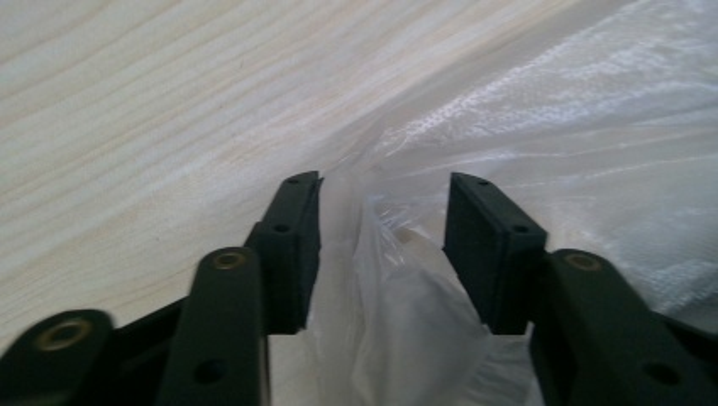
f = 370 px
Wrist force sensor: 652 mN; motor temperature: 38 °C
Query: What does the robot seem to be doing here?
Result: Handling a clear plastic bag.
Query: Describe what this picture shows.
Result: A black two-fingered gripper is held open over a crumpled, see-through plastic bag on a pale wood-grain surface.
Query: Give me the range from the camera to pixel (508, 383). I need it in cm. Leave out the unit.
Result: 11.1
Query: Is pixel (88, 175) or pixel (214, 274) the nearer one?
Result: pixel (214, 274)
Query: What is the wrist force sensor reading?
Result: The wrist force sensor reads 652 mN.
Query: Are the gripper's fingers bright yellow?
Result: No, they're black.
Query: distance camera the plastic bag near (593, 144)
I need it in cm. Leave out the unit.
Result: 12.9
